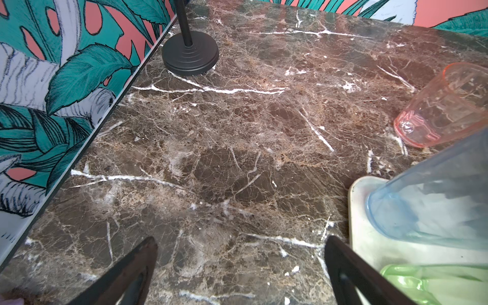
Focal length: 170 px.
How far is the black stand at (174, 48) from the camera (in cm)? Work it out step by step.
True size ≈ 9.5 cm
Opposite edges: (162, 58), (197, 31)
Size in pixels = sqrt((197 - 162)^2 + (58 - 31)^2) = 44 px
Depth = focal length * true size / size in pixels = 170 * 9.5 / 44 = 36.7 cm
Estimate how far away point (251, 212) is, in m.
0.227
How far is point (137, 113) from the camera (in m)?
0.294
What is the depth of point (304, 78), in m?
0.336
